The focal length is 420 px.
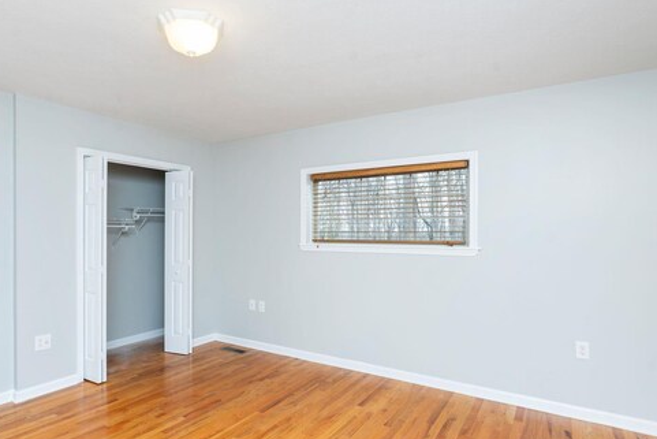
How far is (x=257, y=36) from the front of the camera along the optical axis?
2.30m

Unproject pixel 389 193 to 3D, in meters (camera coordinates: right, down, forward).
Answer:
(0.55, -0.23, 3.94)

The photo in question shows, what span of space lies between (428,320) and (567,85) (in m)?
2.02

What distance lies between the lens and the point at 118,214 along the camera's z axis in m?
4.53

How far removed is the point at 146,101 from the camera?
3322mm

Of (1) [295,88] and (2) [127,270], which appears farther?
(2) [127,270]

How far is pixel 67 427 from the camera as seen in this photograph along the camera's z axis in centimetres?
257

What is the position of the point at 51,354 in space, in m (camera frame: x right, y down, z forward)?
(-2.29, 1.11, 3.18)

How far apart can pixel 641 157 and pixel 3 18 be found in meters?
3.80

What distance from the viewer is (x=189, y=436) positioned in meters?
2.52

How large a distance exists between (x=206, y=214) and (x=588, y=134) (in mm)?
3651

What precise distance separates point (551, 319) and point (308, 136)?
2659 mm

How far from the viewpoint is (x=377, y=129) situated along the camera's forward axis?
3920 mm

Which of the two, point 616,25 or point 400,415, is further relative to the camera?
point 400,415

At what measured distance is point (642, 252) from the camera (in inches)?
116

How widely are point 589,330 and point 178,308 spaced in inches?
144

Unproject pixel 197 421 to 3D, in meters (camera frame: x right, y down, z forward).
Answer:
(-0.91, 1.40, 2.73)

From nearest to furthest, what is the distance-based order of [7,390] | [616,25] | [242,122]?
[616,25] → [7,390] → [242,122]

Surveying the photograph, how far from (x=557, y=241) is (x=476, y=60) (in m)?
1.41

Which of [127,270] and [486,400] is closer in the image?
[486,400]

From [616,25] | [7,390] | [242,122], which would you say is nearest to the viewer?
[616,25]

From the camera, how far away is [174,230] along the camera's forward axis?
4.40 m

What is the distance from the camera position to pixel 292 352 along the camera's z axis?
4302 mm
